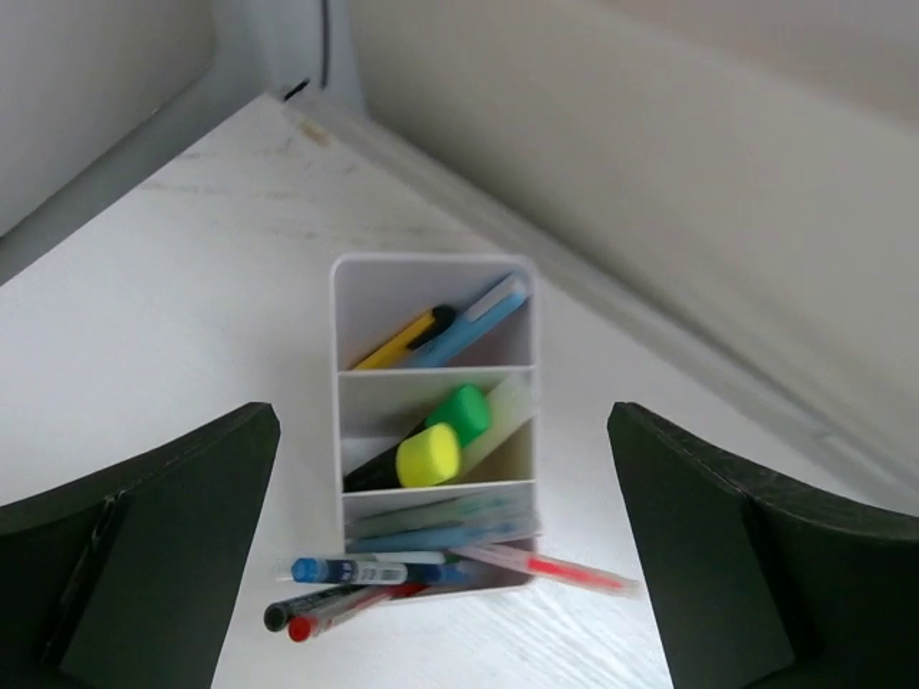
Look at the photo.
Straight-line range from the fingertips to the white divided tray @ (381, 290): 0.14m.
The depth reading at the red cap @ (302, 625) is 0.19m.
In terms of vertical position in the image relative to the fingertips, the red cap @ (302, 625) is further down.
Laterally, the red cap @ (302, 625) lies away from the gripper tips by 0.05m to the left.
